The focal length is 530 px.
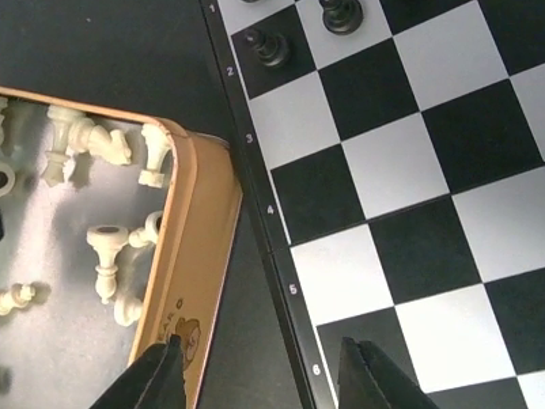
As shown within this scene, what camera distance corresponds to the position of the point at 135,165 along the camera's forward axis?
260 millimetres

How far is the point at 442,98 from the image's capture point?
195mm

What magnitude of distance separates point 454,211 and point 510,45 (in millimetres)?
61

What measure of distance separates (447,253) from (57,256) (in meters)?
0.195

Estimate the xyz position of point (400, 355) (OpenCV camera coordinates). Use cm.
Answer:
(4.6, 5.4, 19.6)

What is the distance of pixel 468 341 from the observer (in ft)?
0.615

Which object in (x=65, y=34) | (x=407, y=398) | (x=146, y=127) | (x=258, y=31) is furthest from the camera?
(x=65, y=34)

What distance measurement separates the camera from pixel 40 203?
283mm

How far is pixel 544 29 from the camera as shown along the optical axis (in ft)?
0.602

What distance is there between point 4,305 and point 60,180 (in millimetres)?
72

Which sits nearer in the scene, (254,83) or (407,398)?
(407,398)

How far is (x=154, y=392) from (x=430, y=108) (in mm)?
156

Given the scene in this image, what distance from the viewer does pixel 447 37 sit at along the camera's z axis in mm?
195

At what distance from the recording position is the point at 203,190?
20.6 cm

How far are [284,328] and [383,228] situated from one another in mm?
56

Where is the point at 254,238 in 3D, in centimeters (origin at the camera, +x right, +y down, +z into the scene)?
(-0.8, 1.5, 23.7)

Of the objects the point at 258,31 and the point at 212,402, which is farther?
the point at 212,402

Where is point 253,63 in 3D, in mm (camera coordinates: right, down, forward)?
(-8, -60, 225)

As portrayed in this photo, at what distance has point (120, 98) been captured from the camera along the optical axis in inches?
10.65

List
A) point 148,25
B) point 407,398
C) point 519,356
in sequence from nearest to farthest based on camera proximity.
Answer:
point 407,398 → point 519,356 → point 148,25

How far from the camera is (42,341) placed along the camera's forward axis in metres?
0.277

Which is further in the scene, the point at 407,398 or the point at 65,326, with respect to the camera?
the point at 65,326

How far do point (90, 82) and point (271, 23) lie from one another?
112mm
